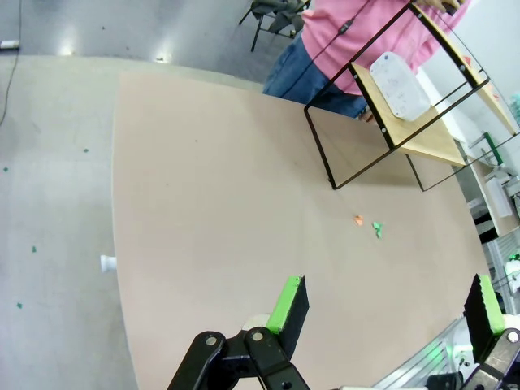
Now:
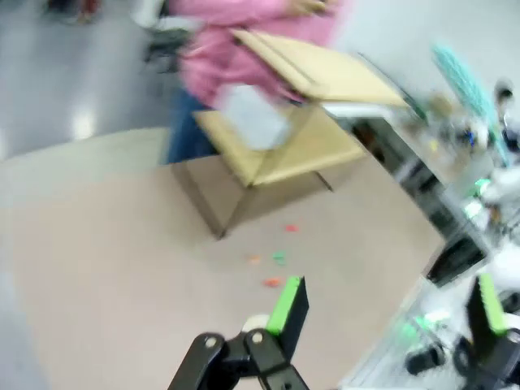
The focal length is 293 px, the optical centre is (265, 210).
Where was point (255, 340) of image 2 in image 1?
on the gripper
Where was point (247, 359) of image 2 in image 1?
on the gripper
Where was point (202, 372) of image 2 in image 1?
on the gripper
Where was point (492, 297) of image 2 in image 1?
on the gripper
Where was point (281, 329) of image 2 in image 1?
on the gripper
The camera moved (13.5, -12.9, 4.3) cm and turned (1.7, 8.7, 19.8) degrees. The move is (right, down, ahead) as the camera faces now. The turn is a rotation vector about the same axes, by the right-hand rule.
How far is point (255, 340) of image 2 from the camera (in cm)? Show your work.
Same point in image 1: it moves with the camera, so can't triangulate
Depth ≈ 9.2 cm
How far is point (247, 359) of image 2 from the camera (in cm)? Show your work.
Same point in image 1: it moves with the camera, so can't triangulate
Depth ≈ 8.7 cm
